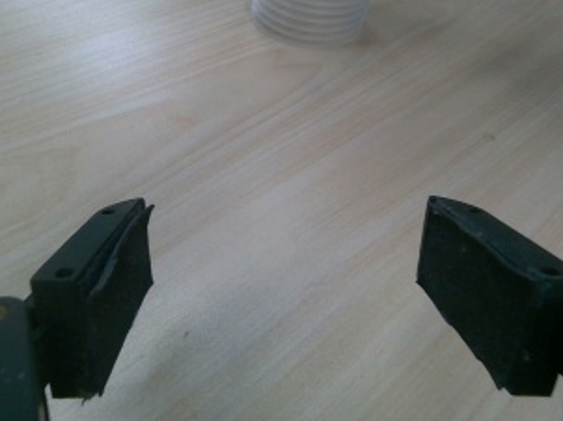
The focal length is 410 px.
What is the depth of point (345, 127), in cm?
19.7
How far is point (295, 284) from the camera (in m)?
0.149
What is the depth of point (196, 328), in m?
0.136
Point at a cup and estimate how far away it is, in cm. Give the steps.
Pixel: (310, 6)
Edge pixels: (250, 9), (368, 9)
Size in pixels = 368 - 250 = 118 px
Real size: about 6.6 cm
Depth = focal length * real size / size in pixels = 410 * 6.6 / 118 = 22.9 cm
